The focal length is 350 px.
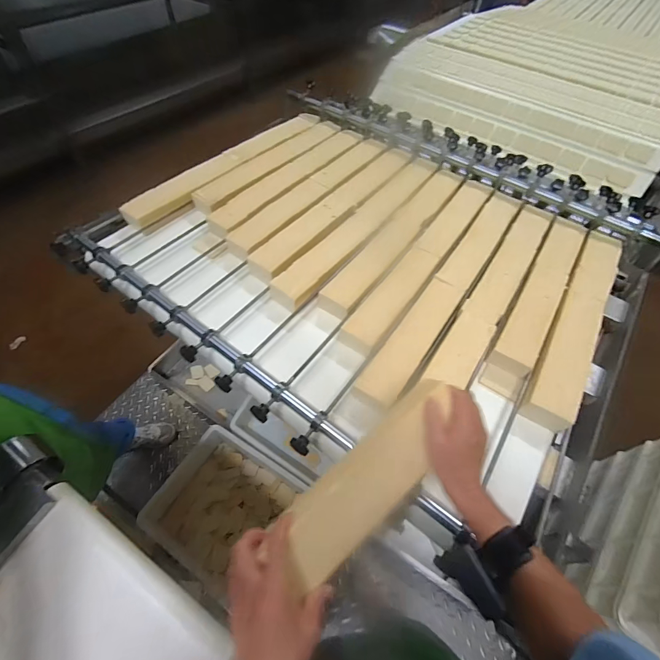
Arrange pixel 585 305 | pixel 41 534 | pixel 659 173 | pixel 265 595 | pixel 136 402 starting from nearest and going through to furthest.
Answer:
pixel 265 595 → pixel 41 534 → pixel 585 305 → pixel 659 173 → pixel 136 402

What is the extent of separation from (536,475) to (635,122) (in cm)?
144.0

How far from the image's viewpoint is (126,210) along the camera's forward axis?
2.916ft

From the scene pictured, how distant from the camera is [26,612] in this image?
0.53 meters

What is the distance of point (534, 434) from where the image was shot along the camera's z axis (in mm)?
623

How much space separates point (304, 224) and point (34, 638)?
90.5cm

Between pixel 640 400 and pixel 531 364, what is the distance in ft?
6.38

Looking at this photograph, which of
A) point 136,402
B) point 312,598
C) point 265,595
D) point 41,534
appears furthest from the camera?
point 136,402

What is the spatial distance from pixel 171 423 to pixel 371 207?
1.23 meters

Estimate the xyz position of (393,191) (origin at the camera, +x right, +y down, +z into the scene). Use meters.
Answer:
(0.178, -0.388, 0.971)

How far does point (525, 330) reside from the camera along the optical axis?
71.9cm

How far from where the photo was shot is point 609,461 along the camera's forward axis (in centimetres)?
132.9

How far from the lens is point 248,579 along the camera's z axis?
371mm

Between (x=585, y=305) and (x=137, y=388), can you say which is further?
(x=137, y=388)

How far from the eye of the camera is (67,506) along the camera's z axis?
602 millimetres

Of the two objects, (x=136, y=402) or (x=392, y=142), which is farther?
(x=136, y=402)

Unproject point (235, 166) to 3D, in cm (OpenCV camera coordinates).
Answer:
(-27.6, -47.8, 101.4)

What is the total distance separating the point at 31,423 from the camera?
737 millimetres

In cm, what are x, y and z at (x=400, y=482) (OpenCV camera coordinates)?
(9.2, 19.8, 45.1)

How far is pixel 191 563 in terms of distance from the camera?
49.72 inches

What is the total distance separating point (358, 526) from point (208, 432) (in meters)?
1.07

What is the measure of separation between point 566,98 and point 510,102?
0.27 metres

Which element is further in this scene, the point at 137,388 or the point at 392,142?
the point at 137,388
